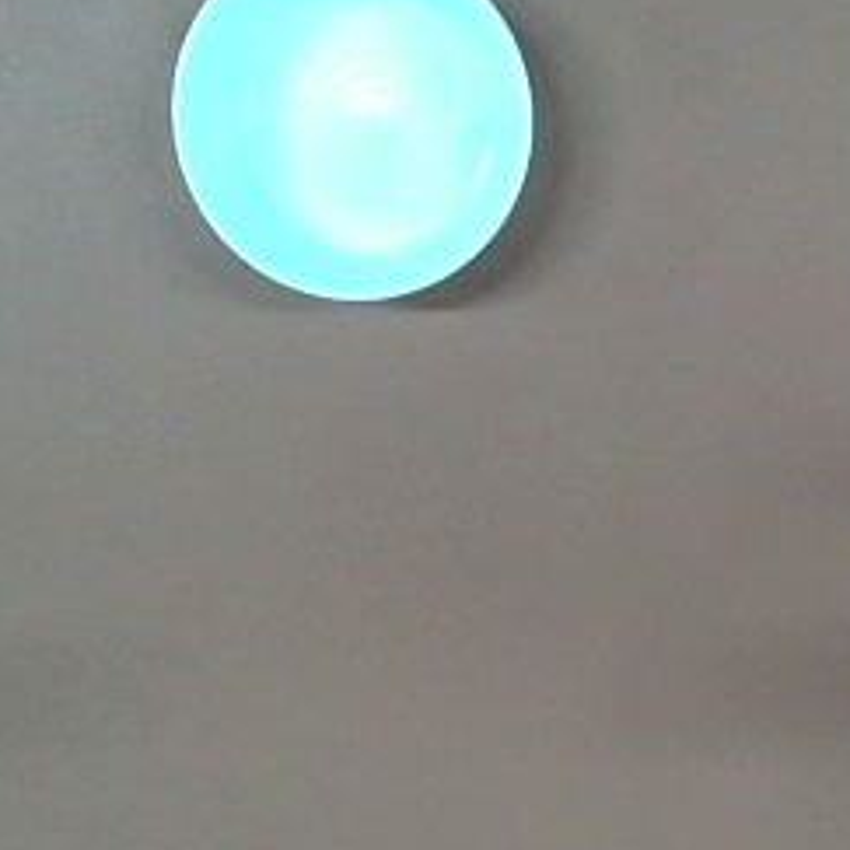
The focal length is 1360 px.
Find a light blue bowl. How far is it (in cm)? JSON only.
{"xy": [351, 103], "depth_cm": 48.4}
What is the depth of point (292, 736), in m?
0.537
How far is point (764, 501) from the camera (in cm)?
52.0
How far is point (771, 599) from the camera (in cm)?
52.8
